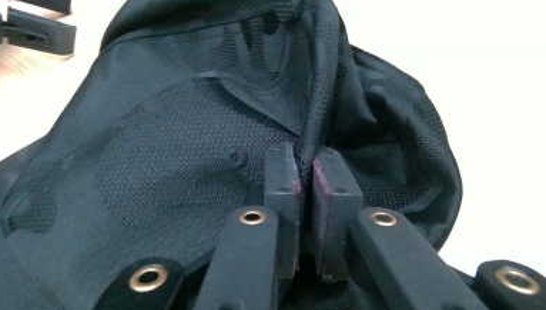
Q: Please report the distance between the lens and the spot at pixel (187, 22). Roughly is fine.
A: 16 centimeters
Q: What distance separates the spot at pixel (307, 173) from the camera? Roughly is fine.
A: 10 centimeters
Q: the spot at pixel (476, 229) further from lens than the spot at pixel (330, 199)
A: yep
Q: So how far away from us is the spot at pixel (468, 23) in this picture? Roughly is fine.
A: 21 centimeters
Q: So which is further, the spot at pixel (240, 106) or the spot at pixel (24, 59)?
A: the spot at pixel (24, 59)
